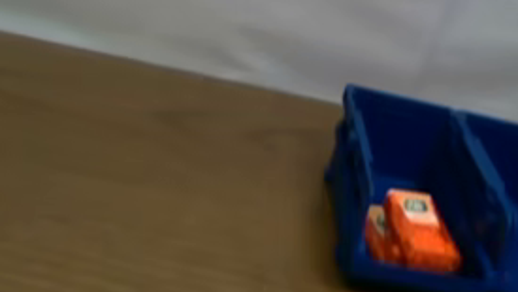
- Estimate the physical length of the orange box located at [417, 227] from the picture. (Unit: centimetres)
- 6.1 cm
